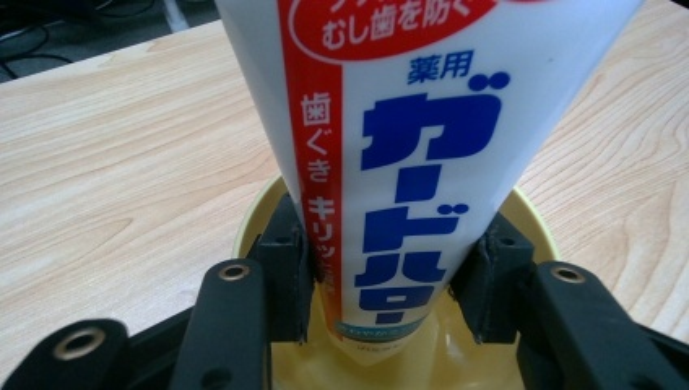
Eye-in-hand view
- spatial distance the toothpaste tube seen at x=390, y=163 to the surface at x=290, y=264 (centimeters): 3
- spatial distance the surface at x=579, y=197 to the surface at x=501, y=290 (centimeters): 18
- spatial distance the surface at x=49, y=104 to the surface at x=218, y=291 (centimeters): 29
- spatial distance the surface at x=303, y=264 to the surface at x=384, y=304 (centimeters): 3
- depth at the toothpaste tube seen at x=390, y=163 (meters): 0.06
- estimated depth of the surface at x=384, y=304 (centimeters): 9
